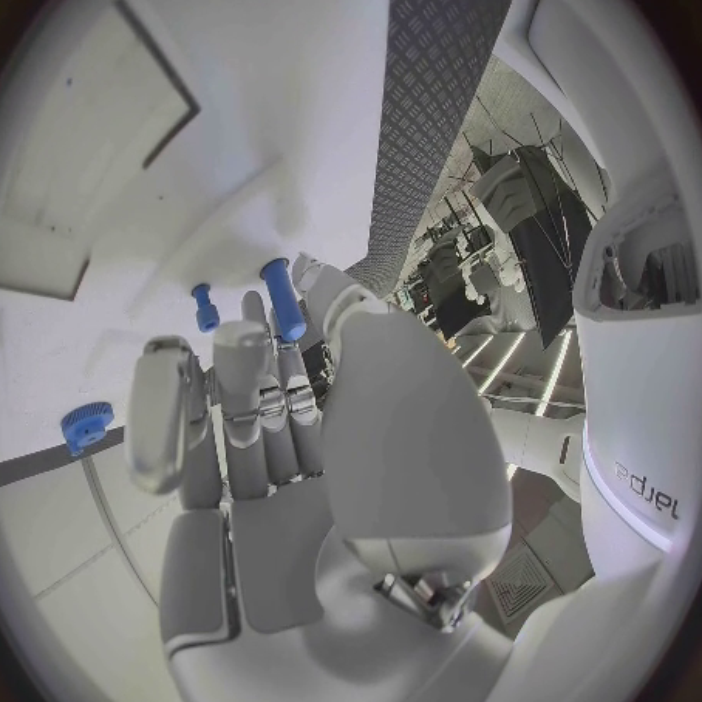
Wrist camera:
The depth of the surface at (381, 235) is 21 cm.
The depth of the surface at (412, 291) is 333 cm.
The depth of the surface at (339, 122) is 7 cm.
